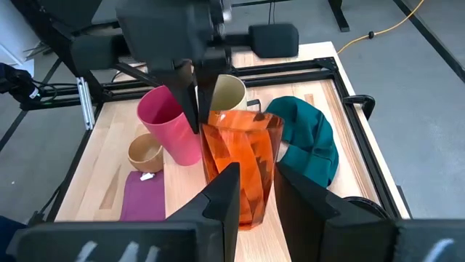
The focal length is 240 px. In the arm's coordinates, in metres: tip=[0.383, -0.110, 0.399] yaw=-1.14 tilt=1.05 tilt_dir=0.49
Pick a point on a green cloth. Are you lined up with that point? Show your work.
Green cloth: at (310, 157)
Going straight down, the gripper lands: below the picture
Gap right in the picture ≈ 0.113 m
Gap up in the picture ≈ 0.225 m
Picture right, in the arm's axes = (cos(yaw), sin(yaw)) = (cos(-1.14), sin(-1.14)) = (0.418, -0.909)
Picture up, in the arm's axes = (-sin(yaw), cos(yaw)) = (0.909, 0.418)
Move = gap right × picture right + gap up × picture up = 0.113 × (0.418, -0.909) + 0.225 × (0.909, 0.418) = (0.252, -0.009) m
Goal = tip + move = (0.383, -0.110) + (0.252, -0.009) = (0.635, -0.119) m
Length of the move = √(0.252² + (-0.009)²) = 0.252 m
Lined up (within 0.02 m)? 0.252 ≥ 0.02, so no
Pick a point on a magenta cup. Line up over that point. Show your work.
Magenta cup: at (160, 113)
Going straight down, the gripper lands: below the picture
Gap right in the picture ≈ -0.150 m
Gap up in the picture ≈ 0.203 m
Picture right, in the arm's axes = (cos(yaw), sin(yaw)) = (cos(-1.14), sin(-1.14)) = (0.418, -0.909)
Picture up, in the arm's axes = (-sin(yaw), cos(yaw)) = (0.909, 0.418)
Move = gap right × picture right + gap up × picture up = -0.150 × (0.418, -0.909) + 0.203 × (0.909, 0.418) = (0.122, 0.221) m
Goal = tip + move = (0.383, -0.110) + (0.122, 0.221) = (0.505, 0.111) m
Length of the move = √(0.122² + 0.221²) = 0.252 m
Lined up to begin with (within 0.02 m)? 0.252 ≥ 0.02, so no
